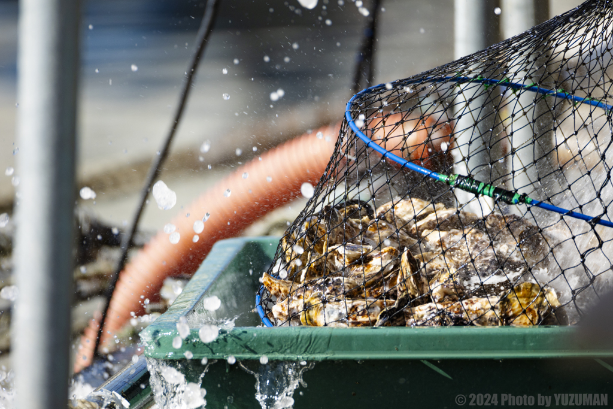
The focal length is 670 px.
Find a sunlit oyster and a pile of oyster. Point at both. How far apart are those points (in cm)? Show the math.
Sunlit oyster: at (341, 312), depth: about 82.1 cm
Pile of oyster: at (411, 269), depth: about 84.4 cm
Gap in the image plane: about 10.3 cm
Depth gap = 84.4 - 82.1 = 2.3 cm
Straight-line distance = sqrt(gap in the image plane^2 + depth gap^2) = sqrt(10.3^2 + 2.3^2) = 10.6 cm
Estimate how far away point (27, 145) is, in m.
0.626
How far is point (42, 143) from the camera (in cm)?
62.5
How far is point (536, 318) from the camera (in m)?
0.793
